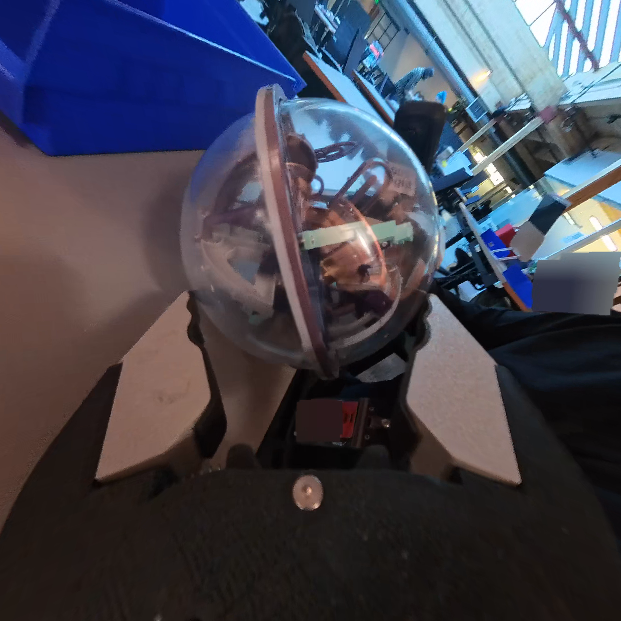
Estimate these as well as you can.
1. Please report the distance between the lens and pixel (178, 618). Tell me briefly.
Pixel (178, 618) sits 3.7 cm from the camera.
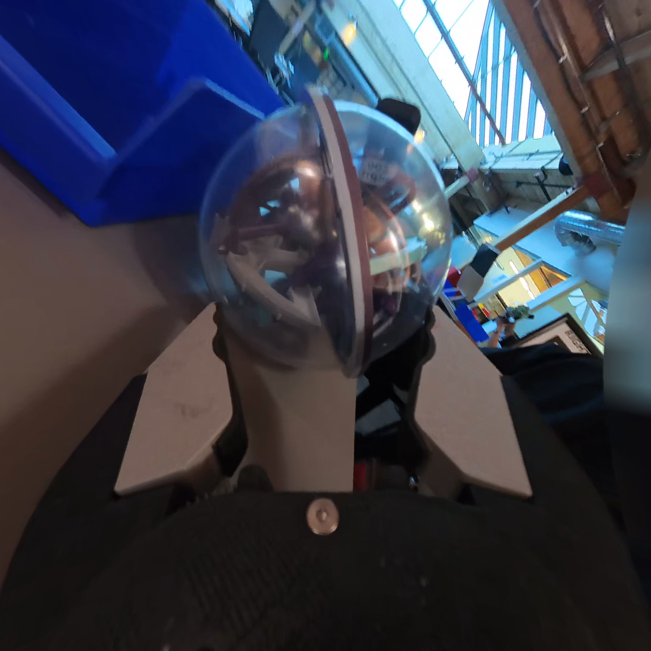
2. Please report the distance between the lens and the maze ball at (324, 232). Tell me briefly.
The maze ball at (324, 232) sits 10.7 cm from the camera.
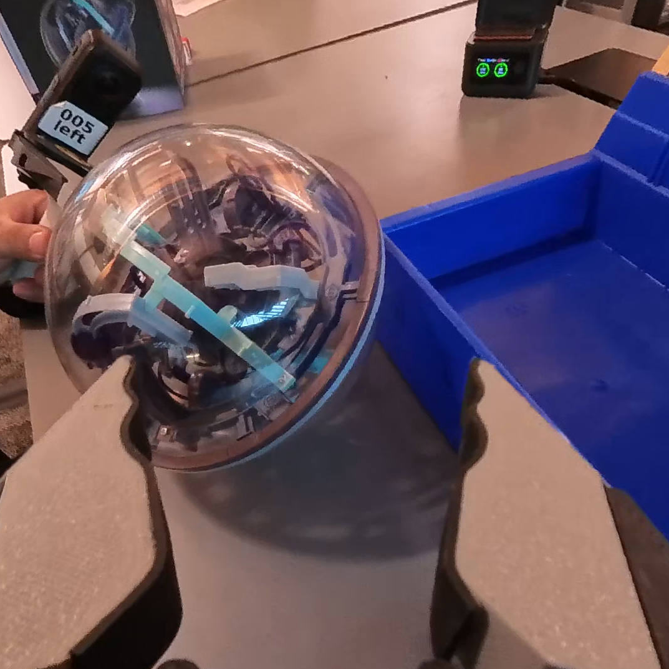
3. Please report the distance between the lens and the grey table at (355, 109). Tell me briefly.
The grey table at (355, 109) sits 61.0 cm from the camera.
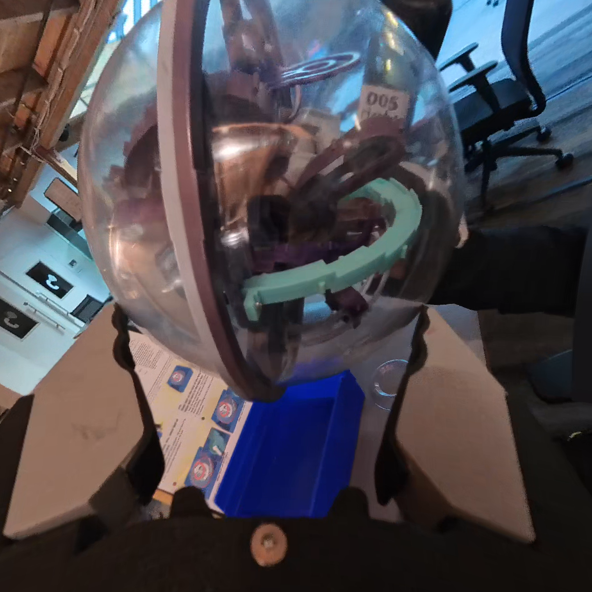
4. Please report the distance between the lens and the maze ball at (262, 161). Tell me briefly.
The maze ball at (262, 161) sits 8.6 cm from the camera.
